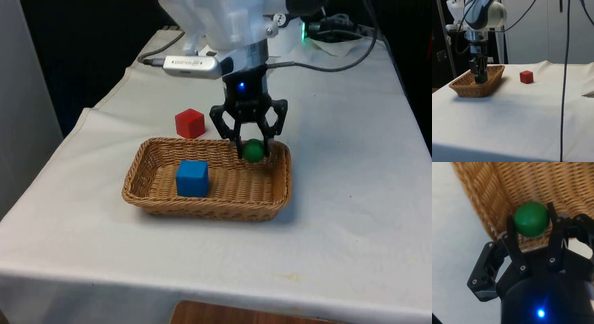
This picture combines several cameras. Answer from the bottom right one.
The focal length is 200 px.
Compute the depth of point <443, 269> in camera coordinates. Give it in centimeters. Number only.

44.4

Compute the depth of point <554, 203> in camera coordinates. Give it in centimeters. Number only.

30.2

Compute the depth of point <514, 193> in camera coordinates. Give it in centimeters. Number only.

30.0

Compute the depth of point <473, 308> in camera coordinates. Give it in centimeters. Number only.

52.9

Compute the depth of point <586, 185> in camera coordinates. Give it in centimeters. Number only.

28.5

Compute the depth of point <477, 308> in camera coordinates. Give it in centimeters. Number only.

52.7

